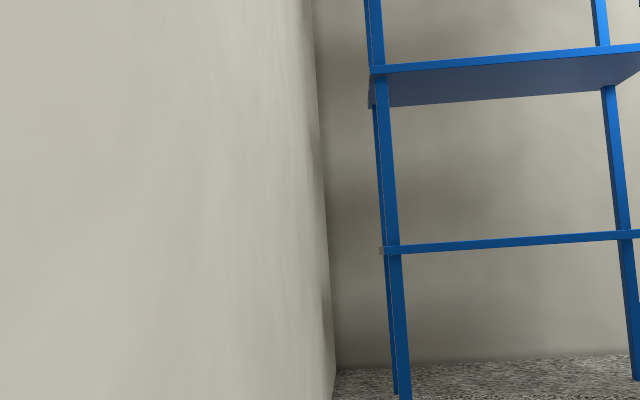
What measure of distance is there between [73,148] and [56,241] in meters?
0.044

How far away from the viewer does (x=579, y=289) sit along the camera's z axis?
93.69 inches

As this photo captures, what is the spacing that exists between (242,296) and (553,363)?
77.62 inches

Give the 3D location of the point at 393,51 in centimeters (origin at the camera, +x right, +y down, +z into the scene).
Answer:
(30.3, -61.3, 250.4)

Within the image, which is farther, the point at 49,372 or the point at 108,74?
the point at 108,74

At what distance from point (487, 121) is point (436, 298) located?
743mm

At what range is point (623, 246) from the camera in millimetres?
1940

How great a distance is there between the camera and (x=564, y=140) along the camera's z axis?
243.1 centimetres

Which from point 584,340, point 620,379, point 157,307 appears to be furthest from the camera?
point 584,340

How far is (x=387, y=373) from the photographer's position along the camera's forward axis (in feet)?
7.508

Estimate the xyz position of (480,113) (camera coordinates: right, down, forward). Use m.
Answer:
(0.651, -0.351, 2.461)

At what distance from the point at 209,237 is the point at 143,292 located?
161mm

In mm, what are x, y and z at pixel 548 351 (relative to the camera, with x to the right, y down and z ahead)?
(892, 591, 2368)

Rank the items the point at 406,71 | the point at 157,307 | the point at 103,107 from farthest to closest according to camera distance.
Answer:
the point at 406,71 > the point at 157,307 > the point at 103,107

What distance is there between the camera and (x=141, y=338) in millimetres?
326

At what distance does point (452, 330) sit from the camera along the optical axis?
94.36 inches

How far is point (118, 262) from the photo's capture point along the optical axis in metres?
0.303

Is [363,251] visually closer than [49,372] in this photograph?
No

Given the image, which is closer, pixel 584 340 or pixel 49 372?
pixel 49 372

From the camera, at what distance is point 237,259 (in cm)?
60.2

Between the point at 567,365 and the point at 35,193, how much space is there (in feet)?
7.566

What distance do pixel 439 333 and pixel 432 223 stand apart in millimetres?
436

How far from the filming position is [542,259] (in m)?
2.398
